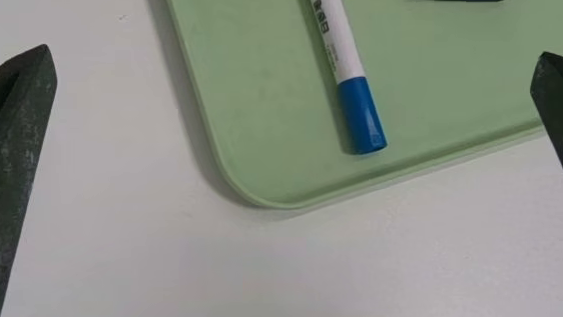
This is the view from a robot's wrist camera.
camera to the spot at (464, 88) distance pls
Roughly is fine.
~37 centimetres
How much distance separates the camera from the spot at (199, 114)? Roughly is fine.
~32 centimetres
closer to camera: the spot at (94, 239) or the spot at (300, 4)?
the spot at (94, 239)
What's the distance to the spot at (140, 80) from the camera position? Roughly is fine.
~31 centimetres
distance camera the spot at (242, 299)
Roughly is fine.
~30 centimetres
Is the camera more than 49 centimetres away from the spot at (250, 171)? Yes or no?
no
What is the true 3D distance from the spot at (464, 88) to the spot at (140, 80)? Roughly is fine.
~18 centimetres
